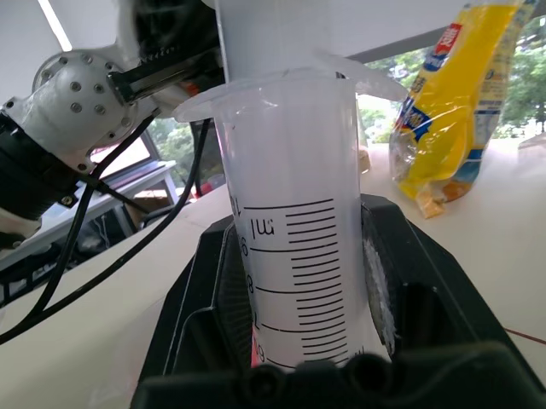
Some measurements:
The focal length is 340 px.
Looking at this photo, what's the depth of the surface at (221, 25)? In inches, please. Return JSON.

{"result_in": 3.2}

is the surface at (78, 209) nearer to camera compared to the surface at (309, 61)
Return JSON.

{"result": false}

Find the distance between the surface at (304, 311) and the surface at (221, 25). In inches, please. Return JSON.

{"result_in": 2.8}

How far from the camera would you say the surface at (128, 19) is? In inches, please. Return JSON.

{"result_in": 5.6}

How far into the scene is the surface at (304, 311), counting from the camera? In inches, please. Return JSON.

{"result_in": 3.2}

How far does the surface at (78, 209) sit from the surface at (128, 19)? In inches, please. Return JSON.

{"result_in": 5.8}

